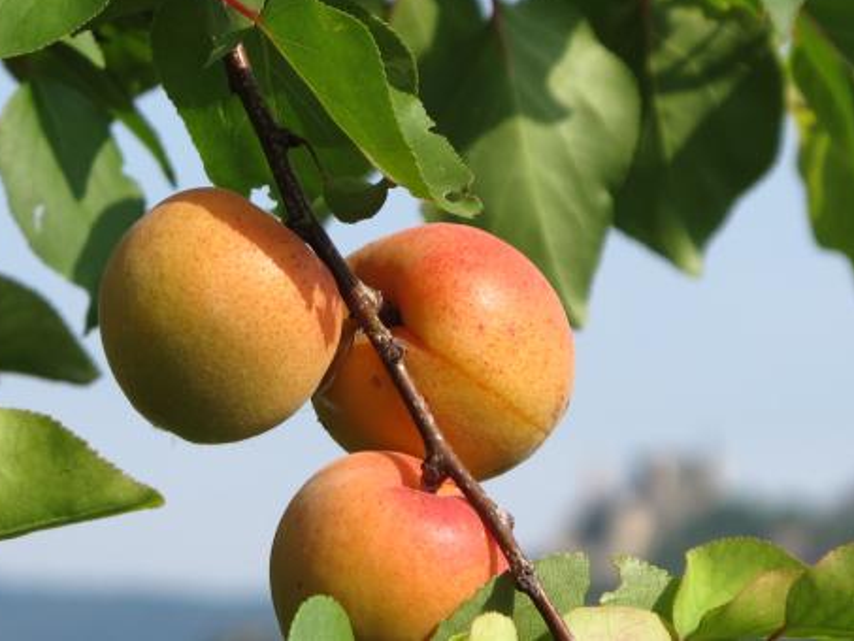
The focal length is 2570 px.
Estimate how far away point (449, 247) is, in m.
0.477
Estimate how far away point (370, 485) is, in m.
0.445
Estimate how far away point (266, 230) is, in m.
0.449
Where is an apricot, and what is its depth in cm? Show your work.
Position in the image: (457, 349)
Opposite edges: (411, 453), (502, 242)
Size in the image = √((502 − 411)² + (453 − 242)²) = 230 px
Physical size ≈ 4.2 cm
Distance from the camera = focal length × physical size ÷ size in the image = 2570 × 4.2 ÷ 230 = 46.9 cm
